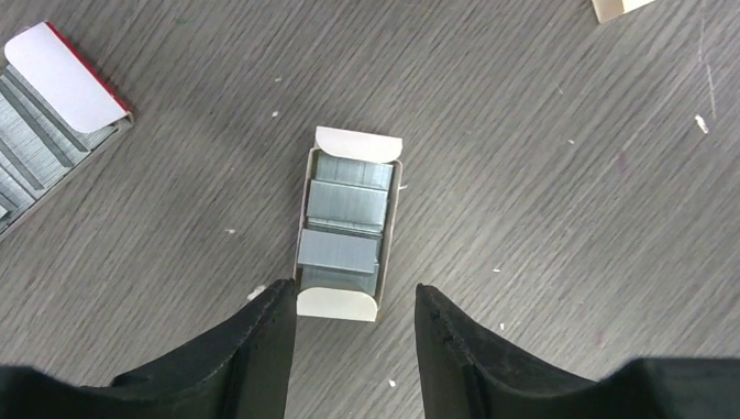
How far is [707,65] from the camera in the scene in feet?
0.61

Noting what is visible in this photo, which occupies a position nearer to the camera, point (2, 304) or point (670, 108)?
point (2, 304)

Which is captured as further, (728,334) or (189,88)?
(728,334)

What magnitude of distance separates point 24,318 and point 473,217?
0.552 feet

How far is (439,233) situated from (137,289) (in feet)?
0.37

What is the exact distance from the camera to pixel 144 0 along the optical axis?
0.16 m

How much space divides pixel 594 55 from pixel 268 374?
160mm

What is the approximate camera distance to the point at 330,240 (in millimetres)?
160

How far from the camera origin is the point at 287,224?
0.17 meters

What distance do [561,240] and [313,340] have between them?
0.10m

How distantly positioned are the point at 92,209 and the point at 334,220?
0.09 metres

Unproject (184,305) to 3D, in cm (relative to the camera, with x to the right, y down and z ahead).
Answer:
(-6.8, 3.5, 17.2)

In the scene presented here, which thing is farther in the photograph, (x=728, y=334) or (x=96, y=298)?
(x=728, y=334)

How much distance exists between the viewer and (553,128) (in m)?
0.18

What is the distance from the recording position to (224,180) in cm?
16.8

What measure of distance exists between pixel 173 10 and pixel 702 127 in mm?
200

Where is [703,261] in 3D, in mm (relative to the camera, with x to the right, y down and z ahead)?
(138, 21, 196)

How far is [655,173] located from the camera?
0.19 meters

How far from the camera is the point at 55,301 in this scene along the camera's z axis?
0.17 m

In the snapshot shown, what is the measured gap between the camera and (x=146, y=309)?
170 mm

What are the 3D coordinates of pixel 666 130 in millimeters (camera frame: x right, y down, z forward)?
(115, -31, 187)
